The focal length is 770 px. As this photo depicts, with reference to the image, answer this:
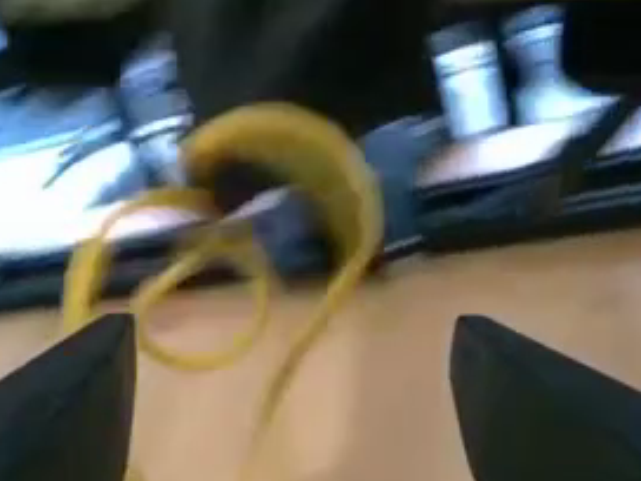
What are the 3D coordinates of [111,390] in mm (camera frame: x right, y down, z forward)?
(-25, 18, 88)

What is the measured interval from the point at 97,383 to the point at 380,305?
1.476 ft

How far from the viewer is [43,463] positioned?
0.066 metres

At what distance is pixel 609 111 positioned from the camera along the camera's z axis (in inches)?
19.14

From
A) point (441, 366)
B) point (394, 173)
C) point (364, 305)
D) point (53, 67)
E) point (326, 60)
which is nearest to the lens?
point (326, 60)

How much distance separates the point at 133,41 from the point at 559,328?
0.332 metres

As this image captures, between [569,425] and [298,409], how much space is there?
1.289 ft

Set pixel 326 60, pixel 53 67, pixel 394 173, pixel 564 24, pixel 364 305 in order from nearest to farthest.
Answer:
pixel 326 60, pixel 564 24, pixel 53 67, pixel 364 305, pixel 394 173

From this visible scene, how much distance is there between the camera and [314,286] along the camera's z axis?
1.855 ft

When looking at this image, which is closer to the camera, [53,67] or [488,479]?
[488,479]

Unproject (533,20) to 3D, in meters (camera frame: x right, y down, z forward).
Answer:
(0.050, -0.053, 0.189)

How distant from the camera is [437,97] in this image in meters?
0.182

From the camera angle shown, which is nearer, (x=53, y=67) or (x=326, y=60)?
(x=326, y=60)

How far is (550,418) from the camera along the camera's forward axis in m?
0.084

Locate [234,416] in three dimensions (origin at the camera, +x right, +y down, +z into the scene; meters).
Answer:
(-0.054, 0.108, 0.471)

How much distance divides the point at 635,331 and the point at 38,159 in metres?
3.397

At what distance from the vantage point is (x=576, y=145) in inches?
19.72

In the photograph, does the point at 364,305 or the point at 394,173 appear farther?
the point at 394,173

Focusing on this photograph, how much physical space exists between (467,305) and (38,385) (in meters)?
0.443

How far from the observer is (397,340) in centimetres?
49.1

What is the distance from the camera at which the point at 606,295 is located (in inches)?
18.83

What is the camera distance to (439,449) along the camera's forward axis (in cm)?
41.1

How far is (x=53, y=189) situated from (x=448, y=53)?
124.04 inches
